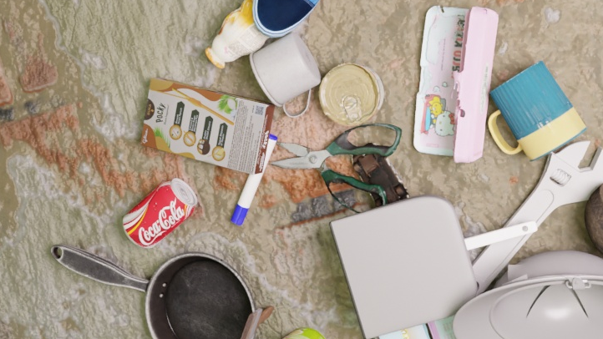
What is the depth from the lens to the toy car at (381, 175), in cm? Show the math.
Edge pixels: (365, 154), (394, 202)
Physical size across the view ~ 7.9 cm
Apparent size = sqrt((394 - 365)**2 + (202 - 154)**2) = 56 px
Focal length ~ 770 px
Depth = focal length * physical size / apparent size = 770 * 7.9 / 56 = 108.6 cm
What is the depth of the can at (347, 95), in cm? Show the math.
Edge pixels: (318, 94), (385, 94)
Physical size across the view ~ 9.3 cm
Apparent size = 385 - 318 = 67 px
Depth = focal length * physical size / apparent size = 770 * 9.3 / 67 = 106.9 cm
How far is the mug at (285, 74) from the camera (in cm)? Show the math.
Edge pixels: (275, 40), (306, 93)
Physical size across the view ~ 8.5 cm
Apparent size = sqrt((306 - 275)**2 + (93 - 40)**2) = 61 px
Depth = focal length * physical size / apparent size = 770 * 8.5 / 61 = 107.3 cm
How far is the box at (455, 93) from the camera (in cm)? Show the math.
Edge pixels: (474, 6), (456, 162)
Physical size across the view ~ 20.7 cm
Apparent size = sqrt((474 - 456)**2 + (162 - 6)**2) = 157 px
Depth = focal length * physical size / apparent size = 770 * 20.7 / 157 = 101.5 cm
